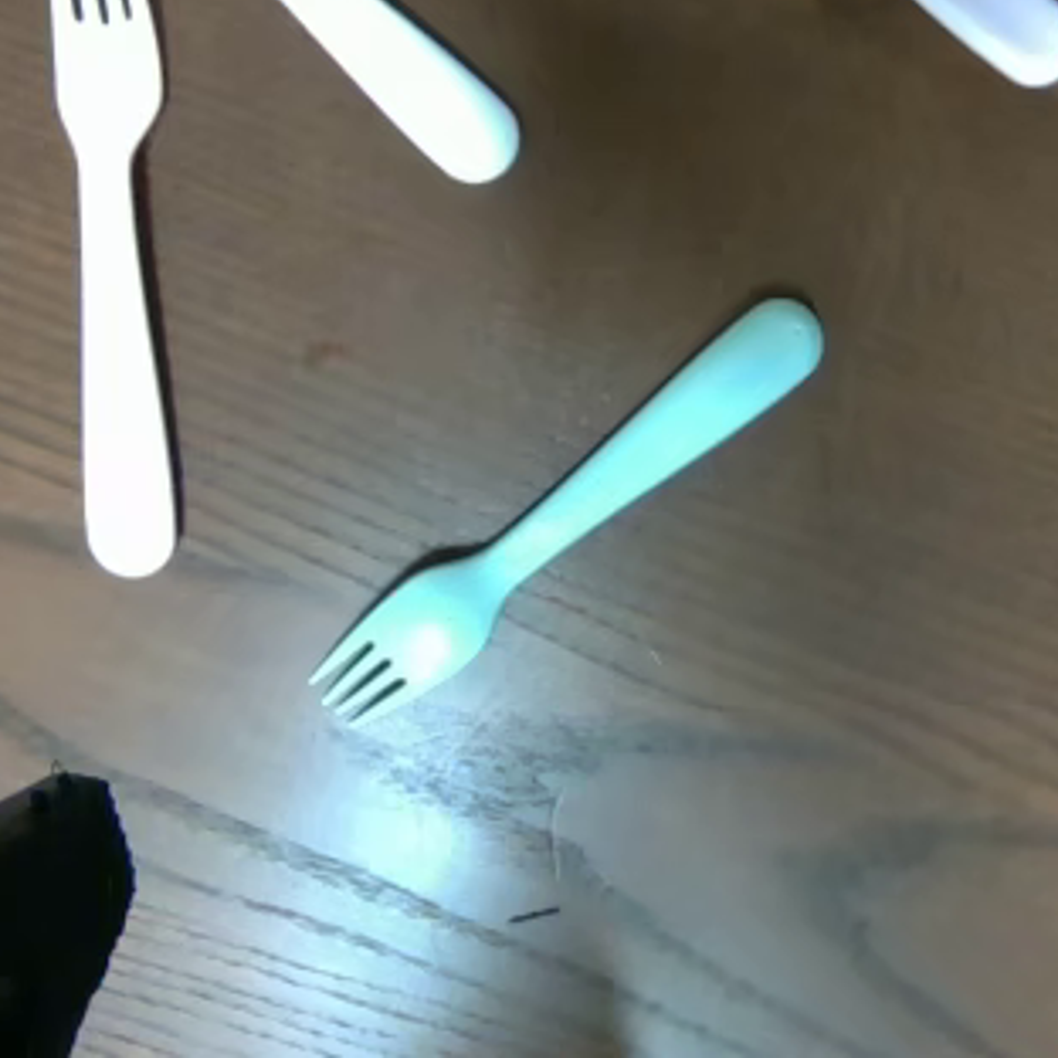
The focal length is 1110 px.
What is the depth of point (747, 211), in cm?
28.2
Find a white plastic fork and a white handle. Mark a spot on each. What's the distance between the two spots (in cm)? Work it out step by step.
White plastic fork: at (415, 639), depth ≈ 27.6 cm
White handle: at (761, 357), depth ≈ 28.0 cm
Difference in the image plane ≈ 11.2 cm
Depth difference = 28.0 − 27.6 = 0.4 cm
Straight-line distance = √(difference in the image plane² + depth difference²) = √(11.2² + 0.4²) = 11.2 cm
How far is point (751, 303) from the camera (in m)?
0.28
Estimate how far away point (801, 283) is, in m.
0.28
